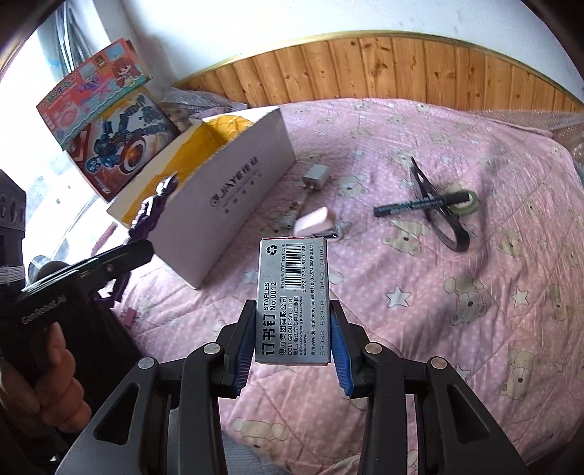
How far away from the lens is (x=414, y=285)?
22.2 cm

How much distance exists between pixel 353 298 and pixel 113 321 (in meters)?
0.377

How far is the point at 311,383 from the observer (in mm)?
186

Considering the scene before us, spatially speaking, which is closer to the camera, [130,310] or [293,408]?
[293,408]

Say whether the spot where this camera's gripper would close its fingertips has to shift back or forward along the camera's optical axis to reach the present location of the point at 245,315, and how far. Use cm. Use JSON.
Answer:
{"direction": "back", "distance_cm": 2.6}

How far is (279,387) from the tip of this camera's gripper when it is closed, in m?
0.121

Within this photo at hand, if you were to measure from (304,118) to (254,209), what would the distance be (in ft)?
1.203

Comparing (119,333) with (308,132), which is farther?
(308,132)

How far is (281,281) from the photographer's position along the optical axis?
11.6 cm

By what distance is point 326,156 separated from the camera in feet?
1.334

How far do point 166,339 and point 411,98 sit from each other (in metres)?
0.809

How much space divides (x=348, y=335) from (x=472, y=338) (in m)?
0.190

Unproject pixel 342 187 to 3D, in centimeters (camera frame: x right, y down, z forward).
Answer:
(8.1, -9.5, 34.3)

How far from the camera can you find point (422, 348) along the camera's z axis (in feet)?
0.578

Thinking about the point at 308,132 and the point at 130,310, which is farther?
the point at 308,132

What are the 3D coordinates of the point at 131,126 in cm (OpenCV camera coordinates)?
(-65.7, -49.8, 64.2)

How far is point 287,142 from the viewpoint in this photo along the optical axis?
381 millimetres

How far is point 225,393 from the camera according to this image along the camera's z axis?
0.065 metres

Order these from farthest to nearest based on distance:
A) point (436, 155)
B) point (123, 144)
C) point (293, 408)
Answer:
point (123, 144)
point (436, 155)
point (293, 408)

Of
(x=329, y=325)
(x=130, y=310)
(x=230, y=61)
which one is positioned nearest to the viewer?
(x=329, y=325)

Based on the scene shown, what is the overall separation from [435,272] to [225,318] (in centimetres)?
25.8

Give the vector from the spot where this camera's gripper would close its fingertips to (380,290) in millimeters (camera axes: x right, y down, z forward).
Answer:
(97, 10, 103)

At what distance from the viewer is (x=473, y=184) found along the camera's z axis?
0.258 m

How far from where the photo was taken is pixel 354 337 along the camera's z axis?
0.087m

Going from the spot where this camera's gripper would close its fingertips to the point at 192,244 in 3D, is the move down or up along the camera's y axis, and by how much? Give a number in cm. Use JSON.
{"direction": "up", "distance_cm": 4.1}

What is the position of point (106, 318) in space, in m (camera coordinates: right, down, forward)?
(-0.309, 0.118, 0.264)

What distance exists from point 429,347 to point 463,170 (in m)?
0.312
